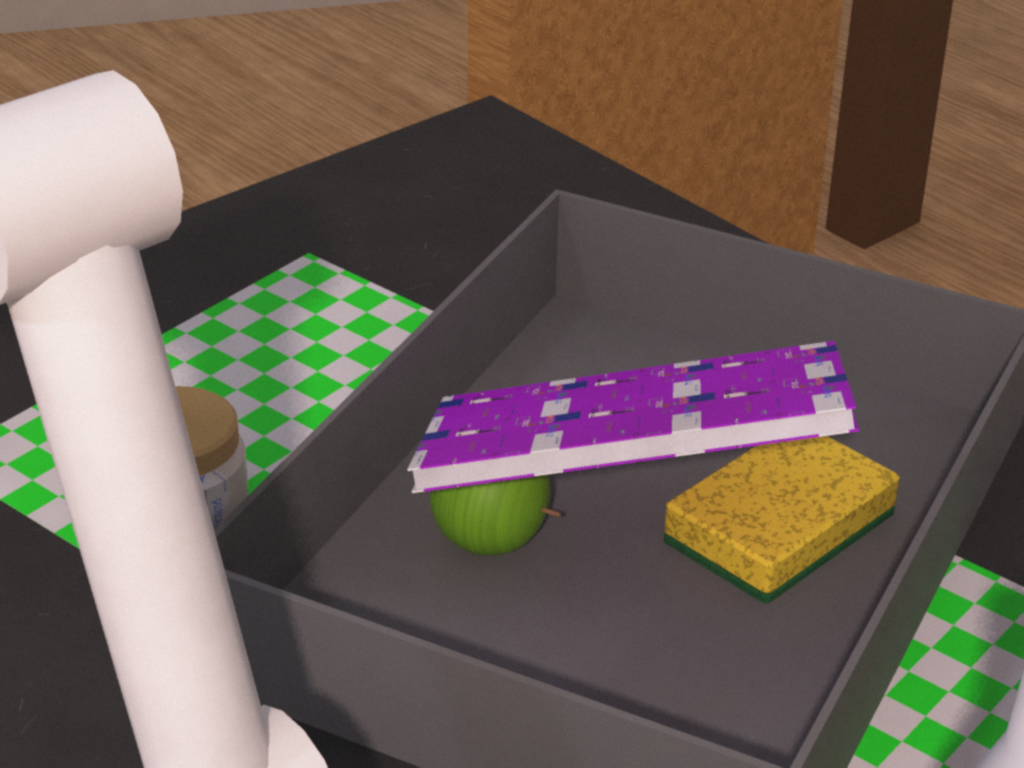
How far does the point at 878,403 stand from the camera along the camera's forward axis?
3.860ft

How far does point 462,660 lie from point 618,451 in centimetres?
12.5

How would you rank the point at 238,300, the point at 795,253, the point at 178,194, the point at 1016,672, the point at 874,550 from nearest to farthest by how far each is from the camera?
the point at 178,194 → the point at 1016,672 → the point at 874,550 → the point at 795,253 → the point at 238,300

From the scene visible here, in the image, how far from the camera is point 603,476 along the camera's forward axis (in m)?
1.114

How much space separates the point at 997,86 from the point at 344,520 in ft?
7.562

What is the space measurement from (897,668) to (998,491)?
0.165 meters

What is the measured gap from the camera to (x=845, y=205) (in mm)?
2727

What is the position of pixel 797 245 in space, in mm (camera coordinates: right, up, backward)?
(361, 175, -2563)

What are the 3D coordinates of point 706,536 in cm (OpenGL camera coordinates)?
(10.0, -7.8, -103.9)

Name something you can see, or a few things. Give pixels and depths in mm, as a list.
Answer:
- book (635, 416): 970 mm

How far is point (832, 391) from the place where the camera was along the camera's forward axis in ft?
3.128

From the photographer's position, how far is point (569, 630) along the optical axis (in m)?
1.009

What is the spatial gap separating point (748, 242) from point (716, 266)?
0.028 meters

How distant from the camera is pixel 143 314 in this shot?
0.696 m

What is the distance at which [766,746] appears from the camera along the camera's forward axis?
945 mm

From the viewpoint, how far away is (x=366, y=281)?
128.4cm

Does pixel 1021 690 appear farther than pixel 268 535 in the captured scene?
No

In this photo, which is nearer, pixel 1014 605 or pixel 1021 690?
pixel 1021 690
